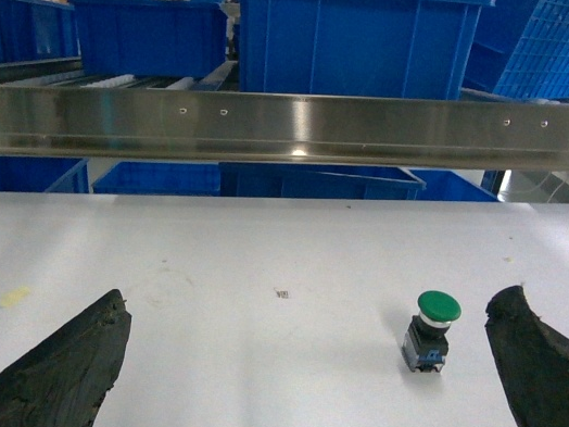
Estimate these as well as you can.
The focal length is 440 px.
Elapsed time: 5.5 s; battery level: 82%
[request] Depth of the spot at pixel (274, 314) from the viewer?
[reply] 469 mm
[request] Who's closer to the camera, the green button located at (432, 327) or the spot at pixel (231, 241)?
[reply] the green button located at (432, 327)
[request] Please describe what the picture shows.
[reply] A small object with a round green top and a dark base stands on a white surface between two black gripper fingers, with a metal rail and blue containers behind it.
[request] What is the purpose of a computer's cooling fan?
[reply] It moves air to carry heat away from the components.
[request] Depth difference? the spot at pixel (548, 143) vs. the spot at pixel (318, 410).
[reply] 267 mm
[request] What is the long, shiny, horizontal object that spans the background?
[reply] A metal rail
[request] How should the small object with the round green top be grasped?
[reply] Gently, by its sides
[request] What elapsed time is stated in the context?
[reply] 5.5 s
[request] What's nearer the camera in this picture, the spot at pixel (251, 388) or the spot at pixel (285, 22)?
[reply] the spot at pixel (251, 388)
